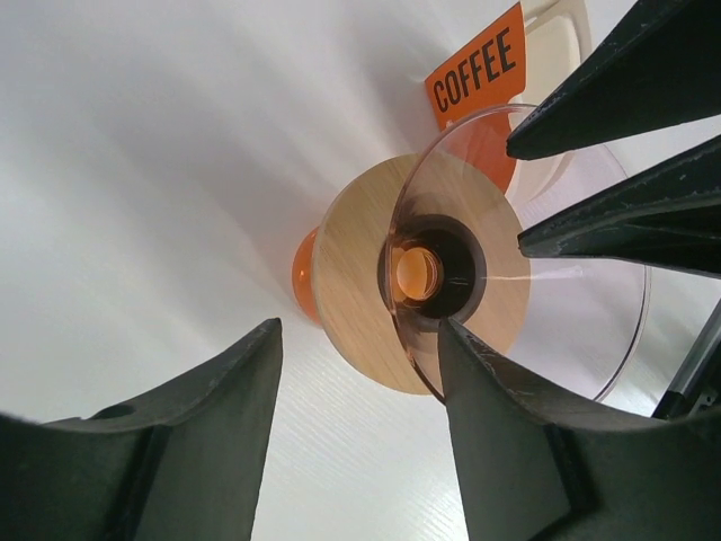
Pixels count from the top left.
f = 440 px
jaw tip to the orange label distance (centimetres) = 23.8
